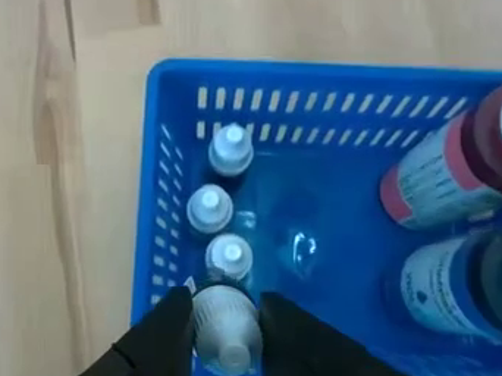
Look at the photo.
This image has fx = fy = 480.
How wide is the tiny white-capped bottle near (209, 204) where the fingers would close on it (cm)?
1.9 cm
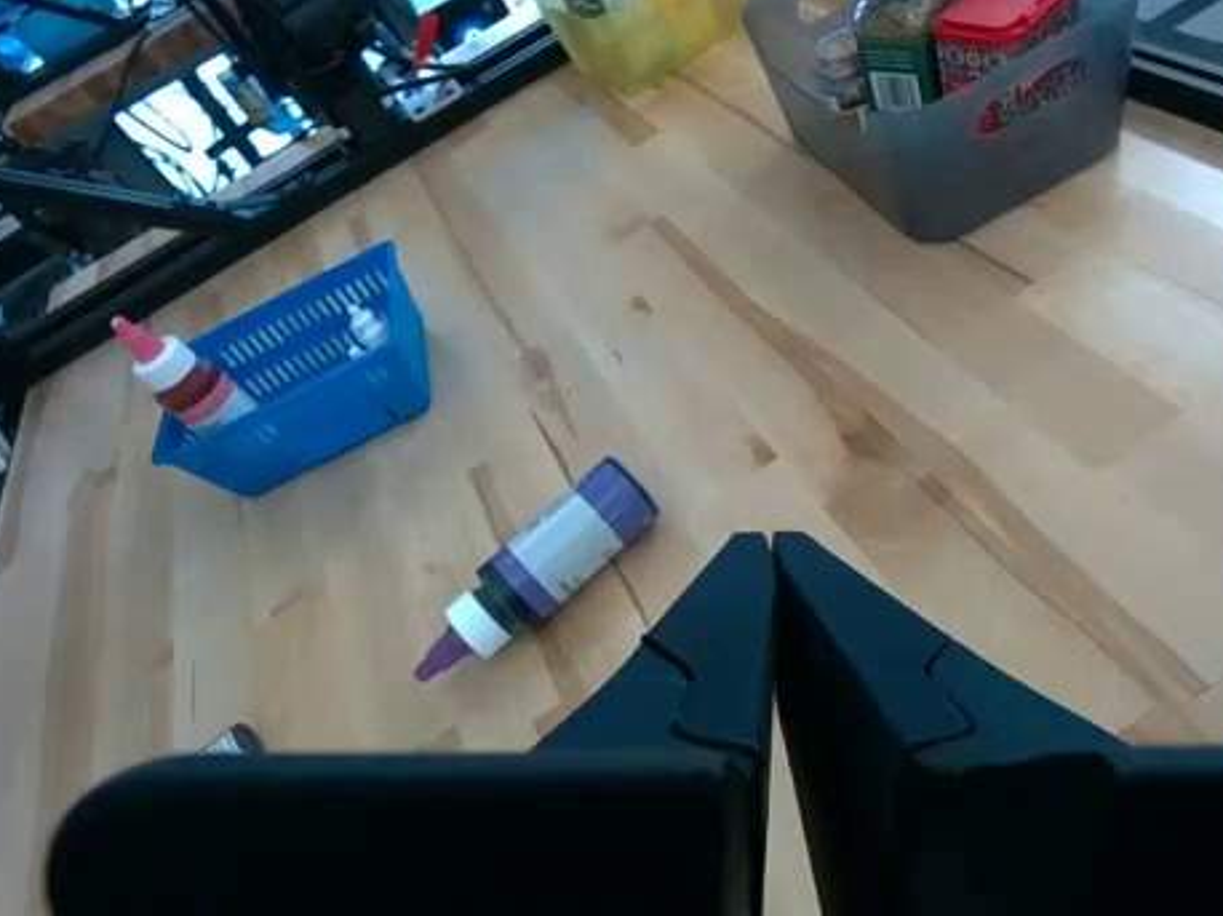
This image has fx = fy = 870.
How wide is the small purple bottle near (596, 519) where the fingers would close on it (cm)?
3.4 cm
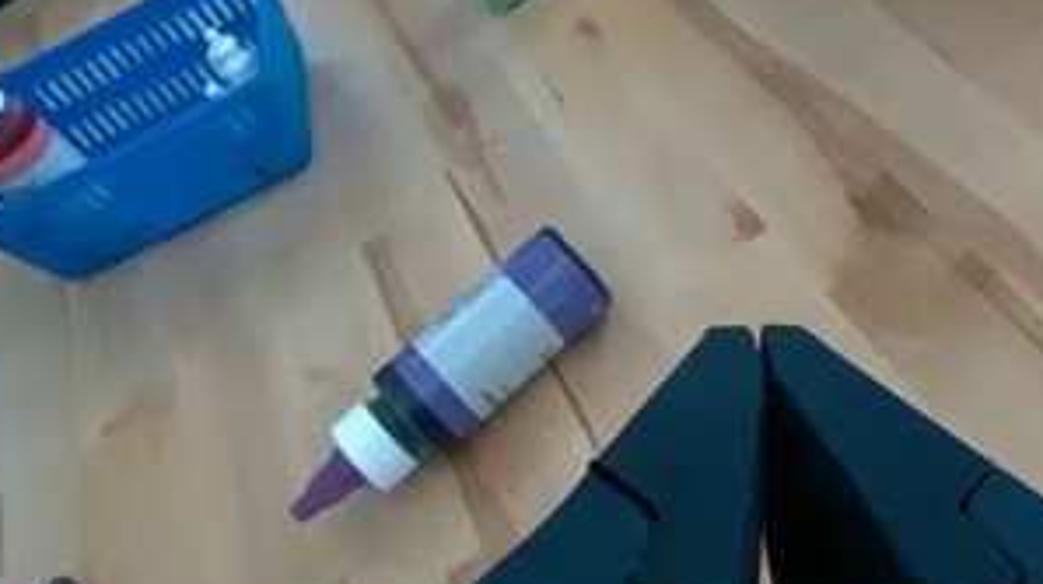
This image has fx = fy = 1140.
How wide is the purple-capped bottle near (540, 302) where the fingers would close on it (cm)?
3.4 cm
